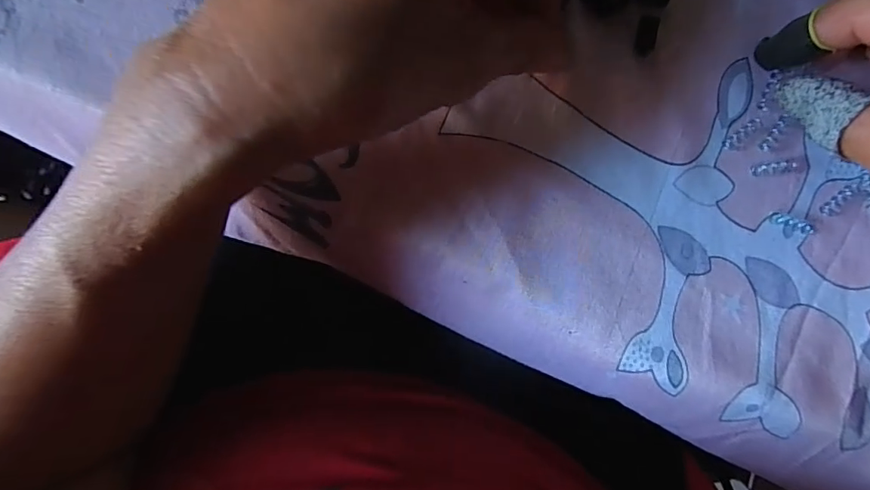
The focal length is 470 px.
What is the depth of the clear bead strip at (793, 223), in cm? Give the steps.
Edge pixels: (767, 218), (813, 233)
Real size ≈ 2.2 cm
Size in pixels = √((813 − 767)² + (233 − 218)²) = 48 px
Depth = focal length × real size / size in pixels = 470 × 2.2 / 48 = 21.5 cm
